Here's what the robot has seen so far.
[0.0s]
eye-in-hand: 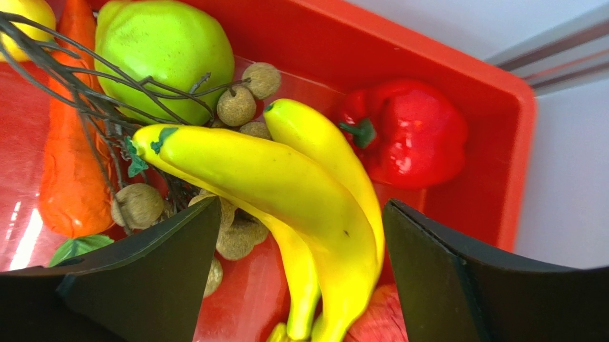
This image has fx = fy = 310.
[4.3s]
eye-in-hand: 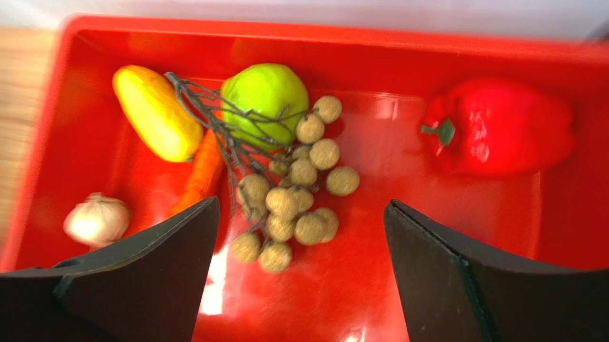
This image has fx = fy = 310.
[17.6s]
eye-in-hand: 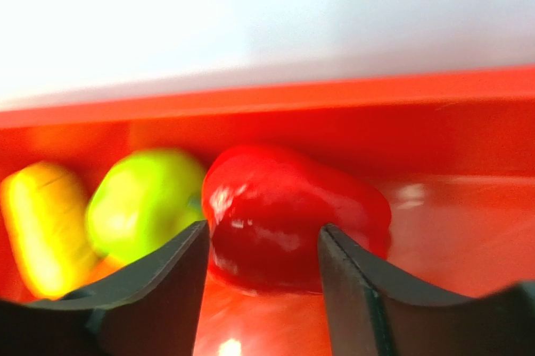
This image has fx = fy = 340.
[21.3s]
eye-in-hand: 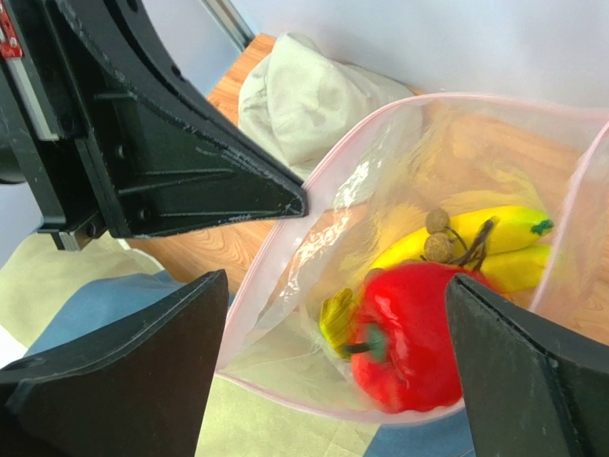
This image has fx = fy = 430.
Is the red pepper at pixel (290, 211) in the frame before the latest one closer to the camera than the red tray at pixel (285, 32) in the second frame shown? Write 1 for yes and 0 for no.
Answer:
1
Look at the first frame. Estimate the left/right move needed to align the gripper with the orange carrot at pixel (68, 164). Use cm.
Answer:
Left 12.4 cm.
